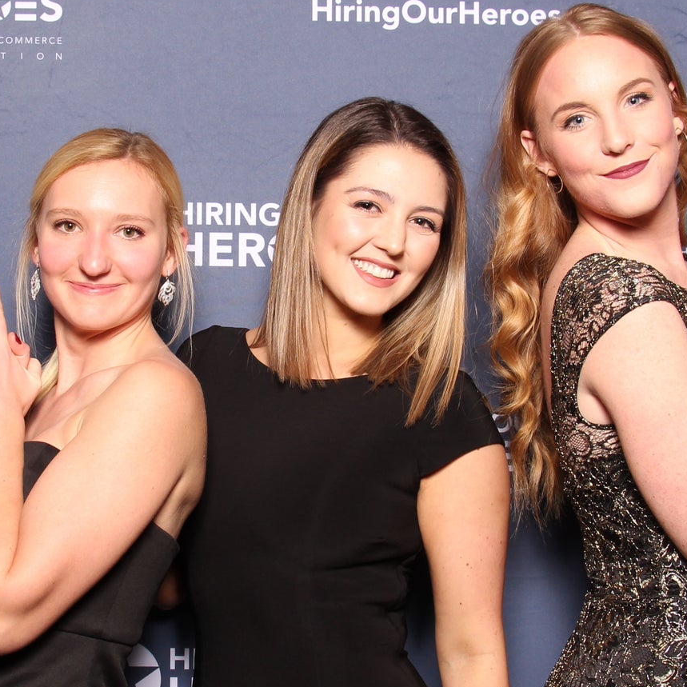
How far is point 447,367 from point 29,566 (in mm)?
601

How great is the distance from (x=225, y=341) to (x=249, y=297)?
280 mm

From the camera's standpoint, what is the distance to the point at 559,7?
1763mm

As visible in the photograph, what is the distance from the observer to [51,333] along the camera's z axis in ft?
5.76

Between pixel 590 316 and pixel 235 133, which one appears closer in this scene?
pixel 590 316

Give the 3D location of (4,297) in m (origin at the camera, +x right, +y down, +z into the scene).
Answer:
(-0.57, -0.08, 1.75)

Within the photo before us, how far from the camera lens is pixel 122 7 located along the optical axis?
175 centimetres

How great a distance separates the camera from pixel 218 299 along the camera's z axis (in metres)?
1.75

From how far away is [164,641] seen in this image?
5.62 ft

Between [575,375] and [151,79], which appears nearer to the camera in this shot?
[575,375]

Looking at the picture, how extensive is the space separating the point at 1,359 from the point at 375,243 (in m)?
0.49

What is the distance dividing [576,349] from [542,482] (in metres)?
0.49

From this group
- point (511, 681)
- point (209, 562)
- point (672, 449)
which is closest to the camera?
point (672, 449)

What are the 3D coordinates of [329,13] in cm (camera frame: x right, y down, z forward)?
(-2, -56, 175)

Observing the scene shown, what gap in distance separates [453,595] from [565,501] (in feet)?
1.43

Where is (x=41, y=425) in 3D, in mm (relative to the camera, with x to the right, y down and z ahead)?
(-386, 105, 1314)

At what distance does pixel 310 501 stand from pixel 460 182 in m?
0.49

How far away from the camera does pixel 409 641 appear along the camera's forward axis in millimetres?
1693

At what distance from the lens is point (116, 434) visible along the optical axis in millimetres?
1155

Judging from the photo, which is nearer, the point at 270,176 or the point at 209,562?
the point at 209,562

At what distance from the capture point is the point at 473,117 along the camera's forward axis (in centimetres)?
176

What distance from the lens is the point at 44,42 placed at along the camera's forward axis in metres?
1.75

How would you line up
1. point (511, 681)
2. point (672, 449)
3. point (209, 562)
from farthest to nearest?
point (511, 681) > point (209, 562) > point (672, 449)
